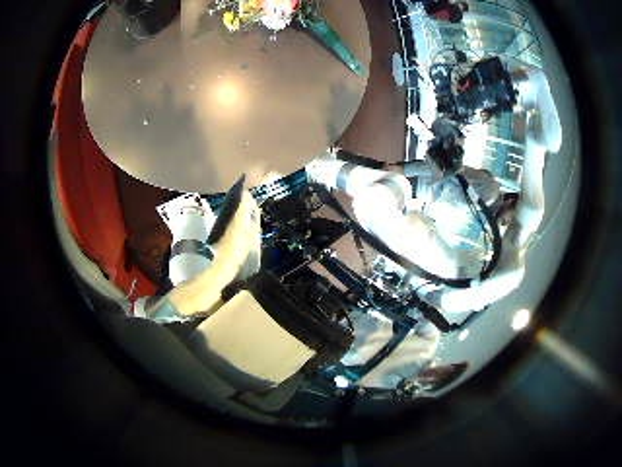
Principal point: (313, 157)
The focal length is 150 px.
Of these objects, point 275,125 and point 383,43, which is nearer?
point 275,125

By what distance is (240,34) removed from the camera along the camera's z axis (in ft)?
0.749

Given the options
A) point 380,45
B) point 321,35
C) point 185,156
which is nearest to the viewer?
point 185,156

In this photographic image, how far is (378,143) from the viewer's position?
2.094 m

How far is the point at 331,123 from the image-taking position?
0.435 metres

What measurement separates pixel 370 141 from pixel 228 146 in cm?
194.3

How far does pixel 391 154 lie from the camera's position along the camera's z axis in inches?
98.12

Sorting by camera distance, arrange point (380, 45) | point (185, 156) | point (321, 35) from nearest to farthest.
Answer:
point (185, 156) → point (321, 35) → point (380, 45)

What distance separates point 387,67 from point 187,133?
2.602 meters

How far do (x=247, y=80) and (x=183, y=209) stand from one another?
0.342 m

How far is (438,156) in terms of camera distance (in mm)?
216

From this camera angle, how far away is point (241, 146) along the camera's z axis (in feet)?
0.972

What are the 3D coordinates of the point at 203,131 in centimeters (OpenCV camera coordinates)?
(-21.3, -5.2, 24.1)

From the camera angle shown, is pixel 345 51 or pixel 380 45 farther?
pixel 380 45

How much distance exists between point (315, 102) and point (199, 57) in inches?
11.68

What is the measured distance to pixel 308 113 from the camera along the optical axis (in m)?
0.379

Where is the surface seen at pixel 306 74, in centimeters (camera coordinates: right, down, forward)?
(-1.8, -21.5, 34.9)

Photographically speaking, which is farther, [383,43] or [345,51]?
[383,43]

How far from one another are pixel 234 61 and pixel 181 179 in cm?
26.1

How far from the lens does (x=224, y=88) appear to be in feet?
0.809

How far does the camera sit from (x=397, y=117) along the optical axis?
237.9 centimetres

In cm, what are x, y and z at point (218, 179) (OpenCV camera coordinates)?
(-20.1, 4.6, 27.7)

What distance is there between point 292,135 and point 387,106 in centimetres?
224.7
